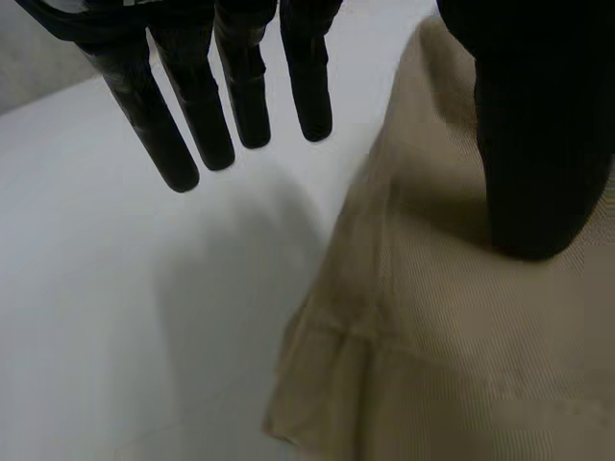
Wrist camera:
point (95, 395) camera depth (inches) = 8.3
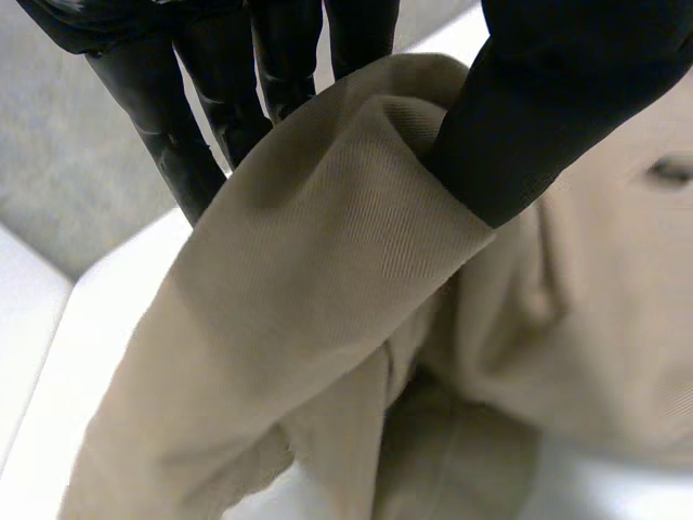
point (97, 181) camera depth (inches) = 23.5
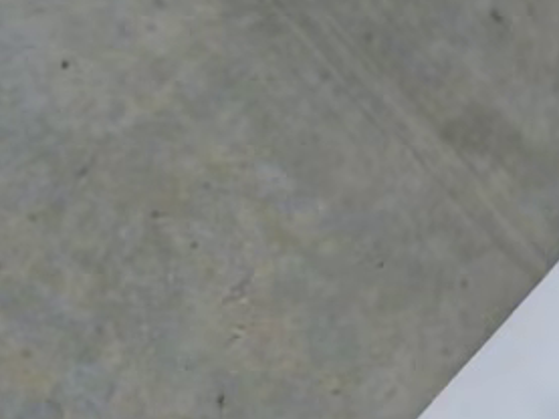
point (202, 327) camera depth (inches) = 20.3
